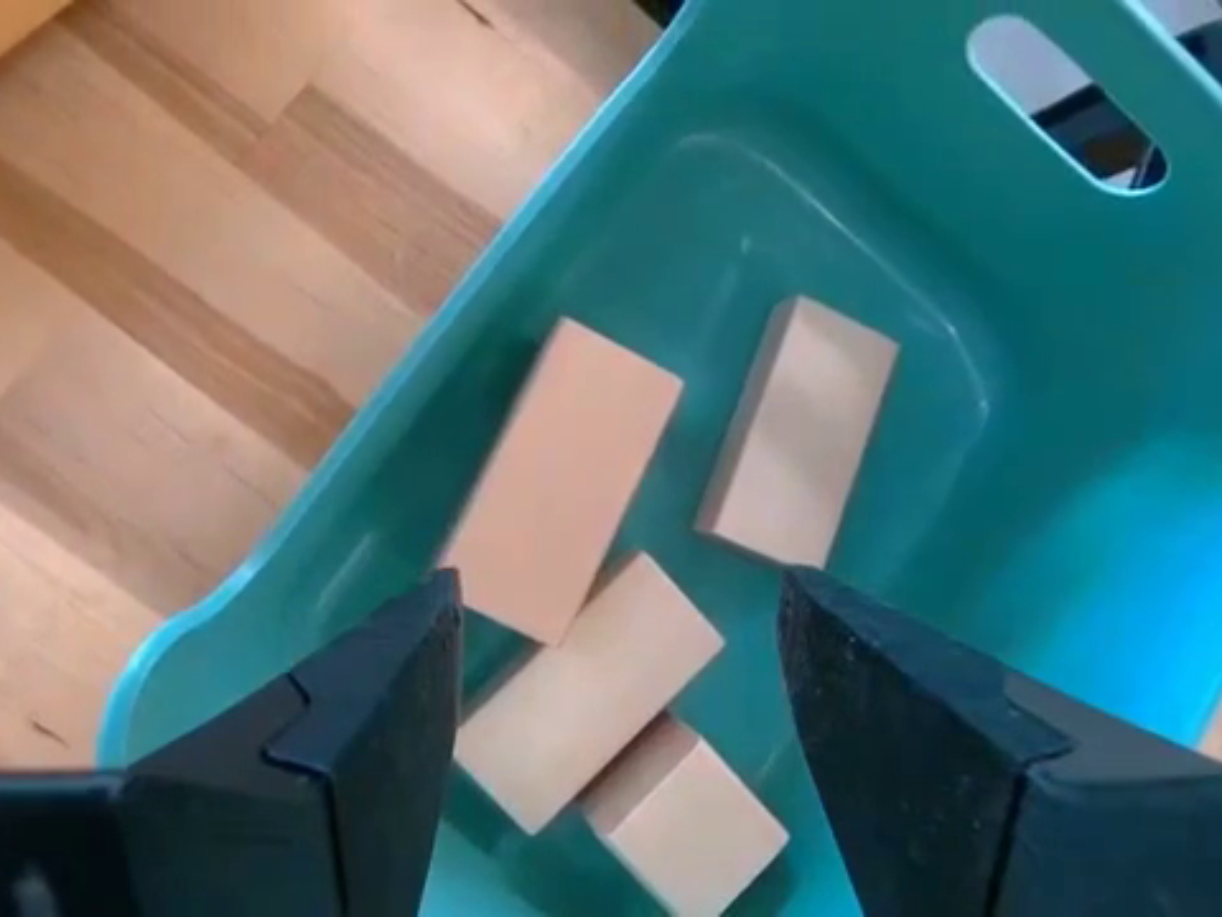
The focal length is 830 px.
For a 4 centimetres opening, is the pale tan block @ 543,513 narrow enough?
[a] No
[b] Yes
Answer: b
Not the length, the width: how wide is the pale wooden block @ 581,696?
[a] 2.7 centimetres
[b] 5.6 centimetres
Answer: a
how long is the pale tan block @ 543,513
[a] 6.0 centimetres
[b] 3.3 centimetres
[c] 10.7 centimetres
Answer: a
Could you tell me how long the pale wooden block @ 581,696 is in the real world?
[a] 0.8 centimetres
[b] 5.9 centimetres
[c] 1.5 centimetres
[d] 3.0 centimetres
Answer: b
